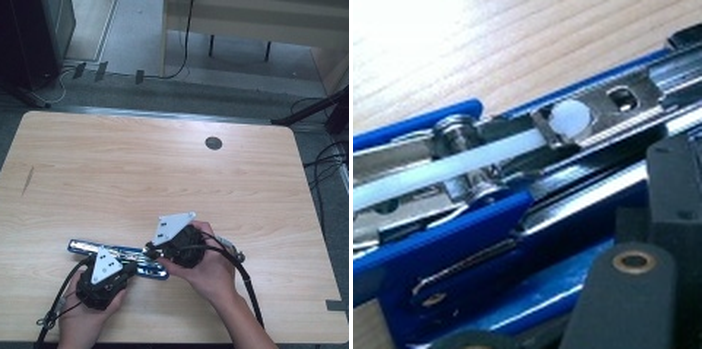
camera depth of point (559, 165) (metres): 0.096
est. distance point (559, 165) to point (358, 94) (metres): 0.075
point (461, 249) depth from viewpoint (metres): 0.093
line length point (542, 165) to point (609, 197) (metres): 0.014
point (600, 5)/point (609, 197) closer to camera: point (609, 197)
